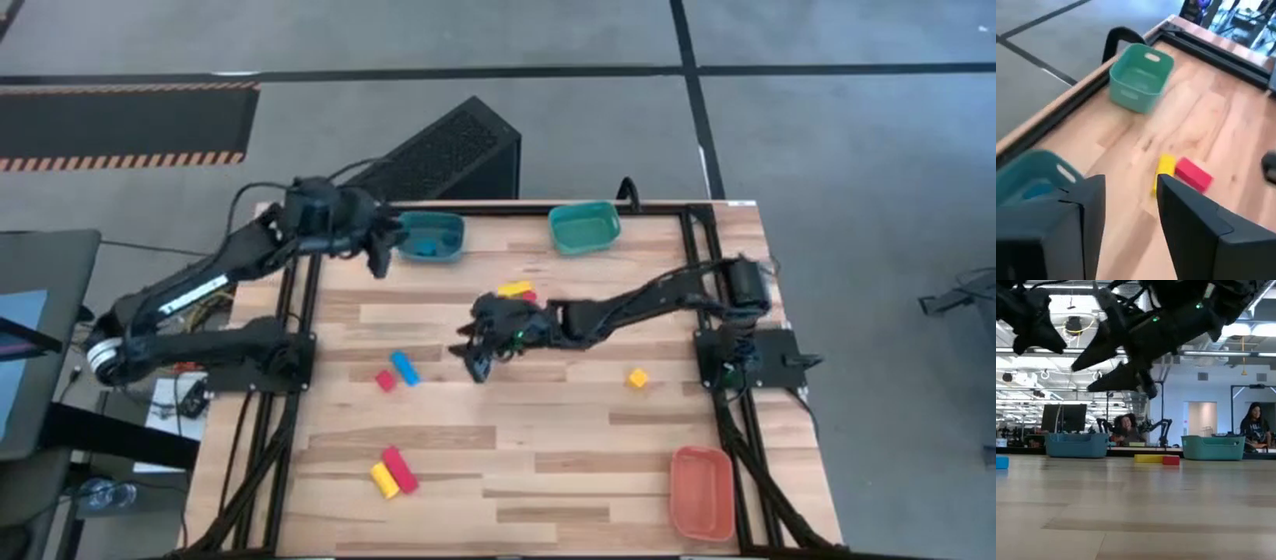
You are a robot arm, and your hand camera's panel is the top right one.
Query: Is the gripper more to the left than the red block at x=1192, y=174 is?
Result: yes
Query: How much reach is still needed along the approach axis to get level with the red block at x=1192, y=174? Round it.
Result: 27 cm
